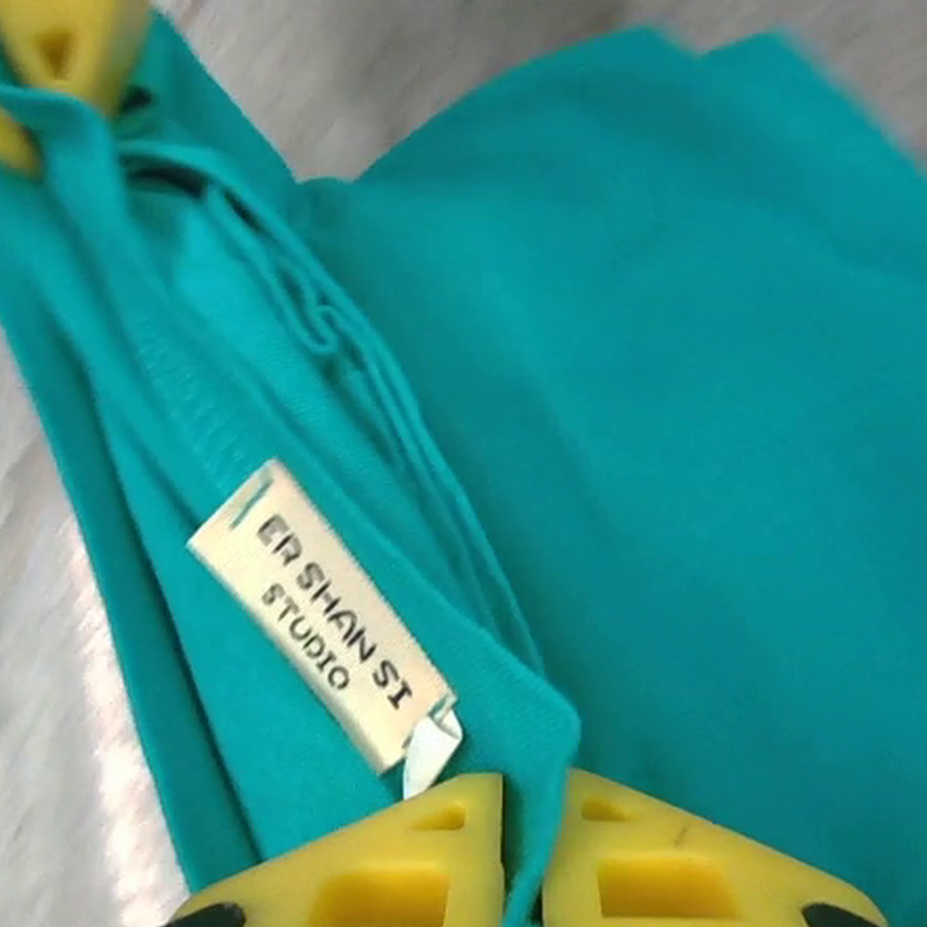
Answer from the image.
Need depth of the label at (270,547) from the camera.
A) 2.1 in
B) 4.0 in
B
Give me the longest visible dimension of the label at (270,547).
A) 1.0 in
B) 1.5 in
B
